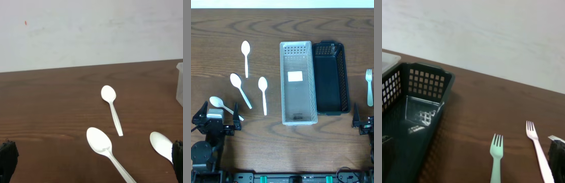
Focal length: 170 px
How far from the camera would you say the green fork located at (497, 157) is, in cm? Leave out the unit.
30.2

Do you need to move left to be aligned with the green fork located at (497, 157)? (Y/N)
N

by how far is the green fork located at (497, 157) above or below the gripper axis in the wrist cam image
[cm]
down: 16.7

